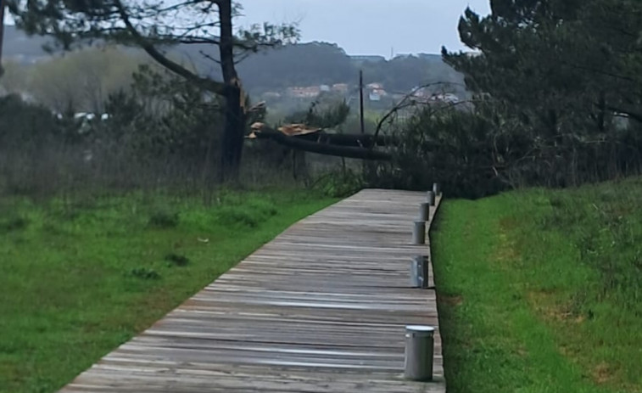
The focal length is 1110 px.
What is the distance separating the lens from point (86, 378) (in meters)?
5.34

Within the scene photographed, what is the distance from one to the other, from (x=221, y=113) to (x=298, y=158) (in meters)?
2.71

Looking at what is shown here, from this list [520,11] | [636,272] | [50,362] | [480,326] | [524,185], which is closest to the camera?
[50,362]

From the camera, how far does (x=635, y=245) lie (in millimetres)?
11000

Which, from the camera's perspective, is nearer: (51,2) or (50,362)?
(50,362)

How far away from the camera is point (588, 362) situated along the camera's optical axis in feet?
22.5

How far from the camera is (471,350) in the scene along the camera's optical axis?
7.28 metres

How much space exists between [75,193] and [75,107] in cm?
1628

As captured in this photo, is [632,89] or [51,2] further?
[51,2]

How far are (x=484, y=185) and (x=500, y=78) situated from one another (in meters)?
2.28

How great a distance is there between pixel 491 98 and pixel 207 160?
296 inches

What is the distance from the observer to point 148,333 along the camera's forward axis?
652cm

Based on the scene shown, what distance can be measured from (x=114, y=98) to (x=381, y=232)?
21.9 metres

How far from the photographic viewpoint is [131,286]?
32.8 ft

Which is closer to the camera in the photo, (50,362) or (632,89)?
(50,362)

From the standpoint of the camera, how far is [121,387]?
5191mm

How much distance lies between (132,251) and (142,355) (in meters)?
6.68

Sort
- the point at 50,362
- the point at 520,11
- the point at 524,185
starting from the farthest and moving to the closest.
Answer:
the point at 520,11 > the point at 524,185 > the point at 50,362

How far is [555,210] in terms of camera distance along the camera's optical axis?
1561cm

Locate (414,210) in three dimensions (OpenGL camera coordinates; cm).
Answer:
(149, -22, -1767)

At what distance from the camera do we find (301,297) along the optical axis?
26.9 feet

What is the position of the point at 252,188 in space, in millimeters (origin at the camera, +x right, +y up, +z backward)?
(-1528, 189, -24688)

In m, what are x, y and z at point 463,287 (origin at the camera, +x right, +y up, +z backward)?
(1.31, -0.83, -10.19)
